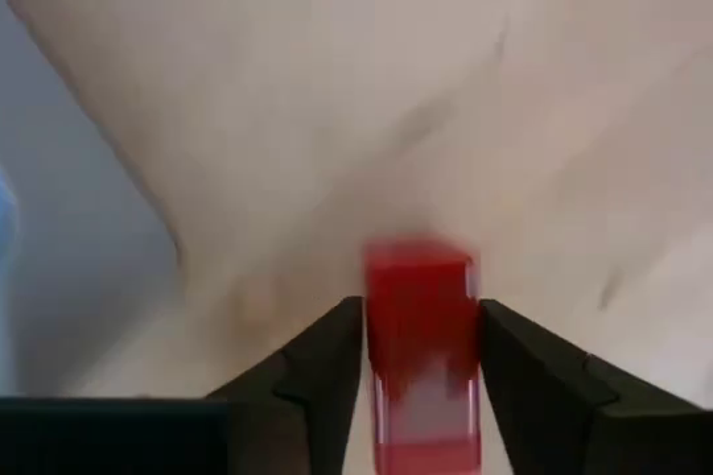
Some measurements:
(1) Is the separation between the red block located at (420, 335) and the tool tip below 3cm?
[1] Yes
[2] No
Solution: 1
